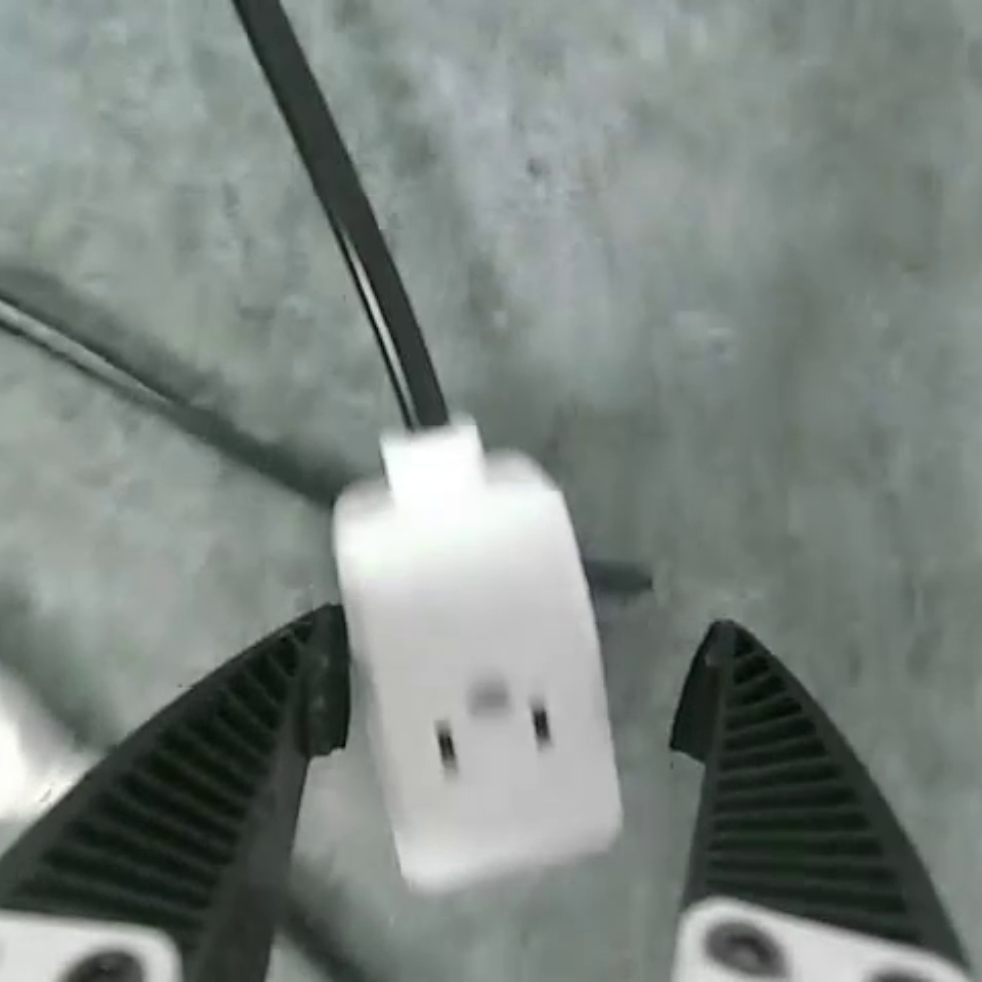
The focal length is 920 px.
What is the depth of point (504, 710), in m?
0.111
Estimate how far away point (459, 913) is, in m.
0.141
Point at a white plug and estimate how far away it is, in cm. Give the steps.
Position in the image: (467, 604)
Endpoints: (433, 432), (520, 867)
Apparent size = √((520 − 433)² + (867 − 432)²) = 444 px
Real size ≈ 5.5 cm
Distance from the camera = focal length × real size / apparent size = 920 × 5.5 / 444 = 11.4 cm
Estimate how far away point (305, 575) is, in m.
0.133
